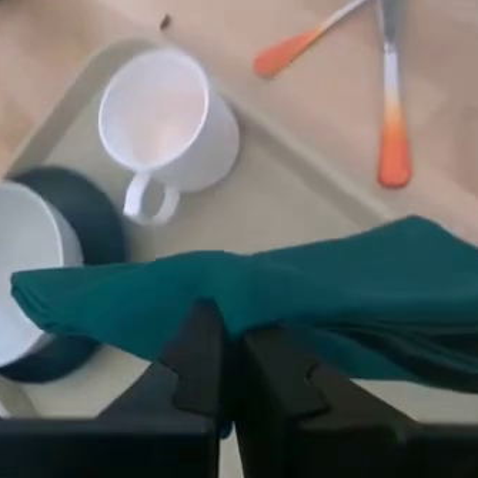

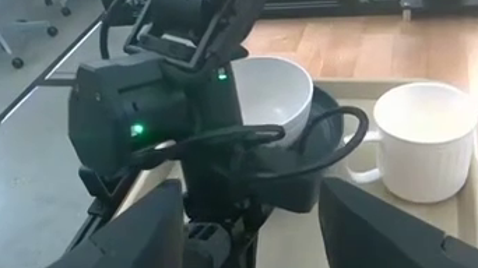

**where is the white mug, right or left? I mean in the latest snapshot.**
Right

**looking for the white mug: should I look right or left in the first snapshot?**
Left

